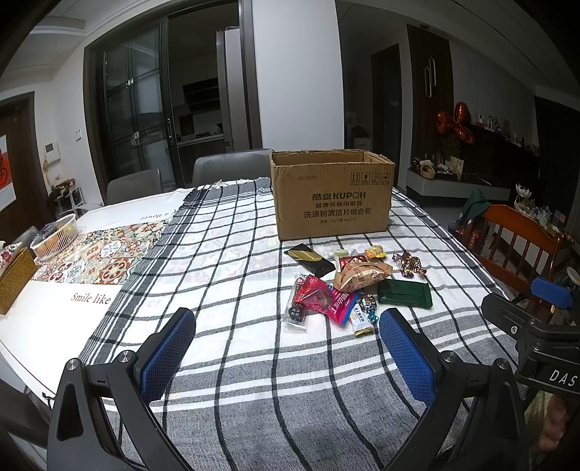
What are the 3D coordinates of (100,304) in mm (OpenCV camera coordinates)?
(-356, 110, 303)

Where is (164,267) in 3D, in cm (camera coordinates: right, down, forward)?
(-24.4, 4.1, 39.4)

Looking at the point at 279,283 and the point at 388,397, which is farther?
the point at 279,283

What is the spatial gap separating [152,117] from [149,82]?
12.89 inches

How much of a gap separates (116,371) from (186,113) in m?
4.217

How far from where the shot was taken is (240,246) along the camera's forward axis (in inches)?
17.35

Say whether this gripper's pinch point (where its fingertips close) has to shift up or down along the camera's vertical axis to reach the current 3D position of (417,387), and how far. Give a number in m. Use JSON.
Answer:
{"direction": "down", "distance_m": 0.018}

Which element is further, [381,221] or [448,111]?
[448,111]

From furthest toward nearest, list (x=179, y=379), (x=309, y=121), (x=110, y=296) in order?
(x=309, y=121)
(x=110, y=296)
(x=179, y=379)

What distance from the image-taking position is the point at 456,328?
0.753ft

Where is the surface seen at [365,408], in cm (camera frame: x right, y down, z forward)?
(7.9, 16.4, 17.1)

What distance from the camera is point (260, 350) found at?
245 mm

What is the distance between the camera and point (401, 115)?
2236mm

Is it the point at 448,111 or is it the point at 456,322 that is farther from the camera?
the point at 448,111

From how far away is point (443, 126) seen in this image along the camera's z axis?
73.51 inches

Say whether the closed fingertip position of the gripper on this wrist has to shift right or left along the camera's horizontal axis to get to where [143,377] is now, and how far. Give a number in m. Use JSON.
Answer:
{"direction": "left", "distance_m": 0.049}

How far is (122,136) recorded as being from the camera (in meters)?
1.366

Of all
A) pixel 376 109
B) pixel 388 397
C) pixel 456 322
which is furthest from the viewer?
pixel 376 109

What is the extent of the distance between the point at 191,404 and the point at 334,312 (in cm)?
20.5

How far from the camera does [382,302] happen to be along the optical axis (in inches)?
11.31

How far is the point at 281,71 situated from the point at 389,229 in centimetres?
138.1

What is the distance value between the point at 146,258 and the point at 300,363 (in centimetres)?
39.4

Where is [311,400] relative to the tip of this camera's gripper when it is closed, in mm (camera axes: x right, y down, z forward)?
(25, 123, 57)

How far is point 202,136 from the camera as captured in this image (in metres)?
3.168

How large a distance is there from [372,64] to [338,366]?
4.012 metres

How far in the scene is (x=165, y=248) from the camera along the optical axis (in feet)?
1.484

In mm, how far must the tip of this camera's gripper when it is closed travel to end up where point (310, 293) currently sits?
158
